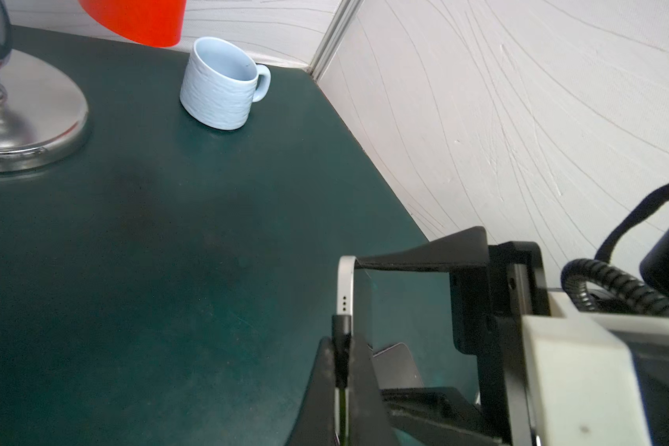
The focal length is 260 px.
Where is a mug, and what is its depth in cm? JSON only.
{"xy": [226, 81], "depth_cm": 36.1}
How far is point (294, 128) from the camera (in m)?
0.526
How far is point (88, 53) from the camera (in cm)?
35.9
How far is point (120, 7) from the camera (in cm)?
21.2
